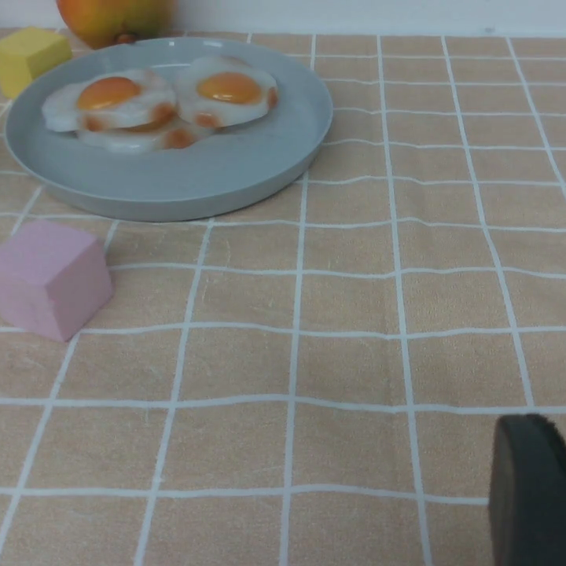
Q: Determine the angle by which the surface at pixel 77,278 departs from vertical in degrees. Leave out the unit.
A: 2
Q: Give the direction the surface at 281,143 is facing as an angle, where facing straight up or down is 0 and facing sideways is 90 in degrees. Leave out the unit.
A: 2
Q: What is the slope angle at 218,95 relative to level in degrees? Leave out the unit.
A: 5
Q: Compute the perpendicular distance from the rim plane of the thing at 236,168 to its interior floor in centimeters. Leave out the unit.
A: 1.7
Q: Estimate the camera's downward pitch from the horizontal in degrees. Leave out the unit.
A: 42
